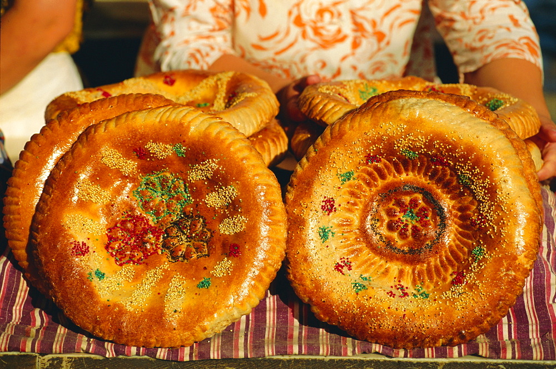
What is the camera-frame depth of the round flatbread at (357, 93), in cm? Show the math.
Edges: (299, 96), (535, 112)
Physical size parallel to the image plane ~ 33.2 cm
Size in the image = sqrt((535 - 299)**2 + (112 - 96)**2) = 237 px
Focal length ~ 850 px
Distance from the camera = focal length * physical size / size in the image = 850 * 33.2 / 237 = 119.1 cm
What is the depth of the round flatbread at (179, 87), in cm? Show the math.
Edges: (52, 100), (276, 115)
Physical size parallel to the image plane ~ 33.1 cm
Size in the image = sqrt((276 - 52)**2 + (115 - 100)**2) = 225 px
Distance from the camera = focal length * physical size / size in the image = 850 * 33.1 / 225 = 125.0 cm
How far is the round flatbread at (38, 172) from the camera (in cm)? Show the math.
Edges: (159, 95), (28, 280)
Physical size parallel to the image plane ~ 29.9 cm
Size in the image = sqrt((159 - 28)**2 + (280 - 95)**2) = 227 px
Distance from the camera = focal length * physical size / size in the image = 850 * 29.9 / 227 = 112.0 cm
